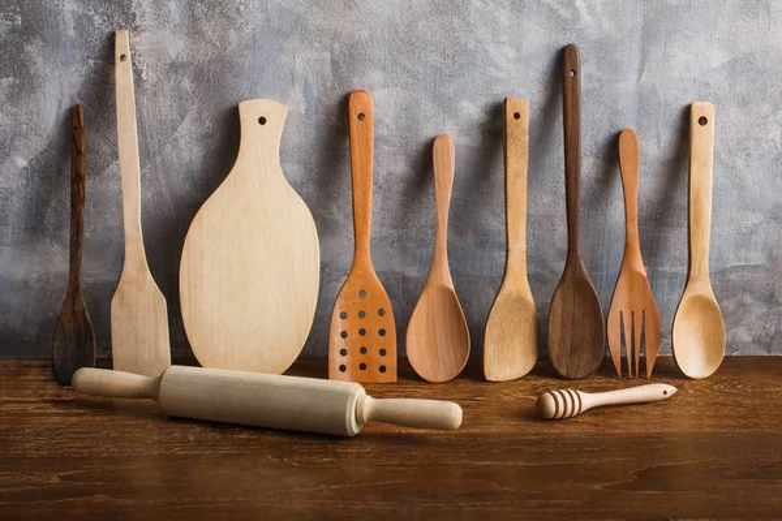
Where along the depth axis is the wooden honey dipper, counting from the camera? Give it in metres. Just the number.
1.3
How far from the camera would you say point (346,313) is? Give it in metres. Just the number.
1.4
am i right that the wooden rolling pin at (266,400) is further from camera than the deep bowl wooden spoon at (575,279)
no
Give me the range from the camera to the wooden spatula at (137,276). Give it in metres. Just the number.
1.4
